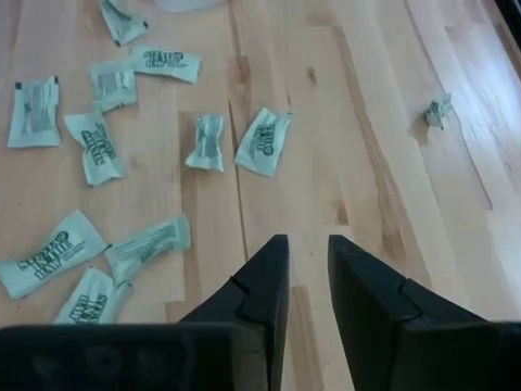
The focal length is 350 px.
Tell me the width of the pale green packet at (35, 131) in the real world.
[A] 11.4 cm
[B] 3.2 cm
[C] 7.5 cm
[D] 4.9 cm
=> B
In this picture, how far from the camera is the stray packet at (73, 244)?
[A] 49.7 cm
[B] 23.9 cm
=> B
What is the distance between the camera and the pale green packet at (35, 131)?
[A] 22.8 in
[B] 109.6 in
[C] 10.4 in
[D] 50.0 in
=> C
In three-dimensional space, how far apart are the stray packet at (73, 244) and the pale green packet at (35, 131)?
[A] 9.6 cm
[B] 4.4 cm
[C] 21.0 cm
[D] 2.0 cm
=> A
